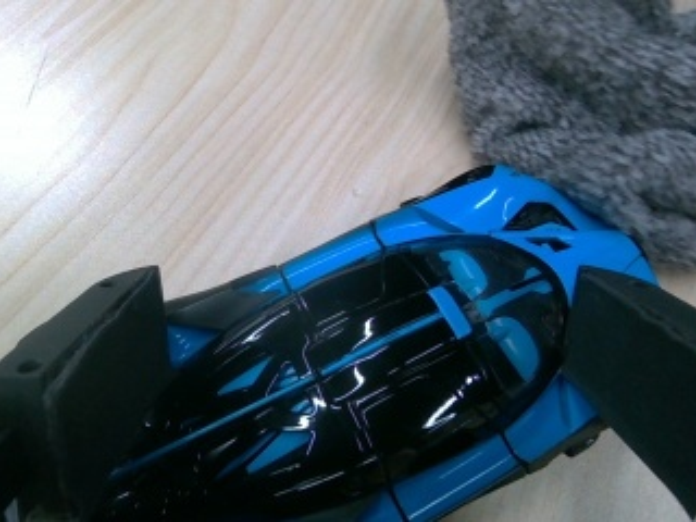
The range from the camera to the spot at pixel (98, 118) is 0.162 m.
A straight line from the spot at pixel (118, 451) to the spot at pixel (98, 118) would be 0.134 m long.
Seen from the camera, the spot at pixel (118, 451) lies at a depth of 0.070 m.
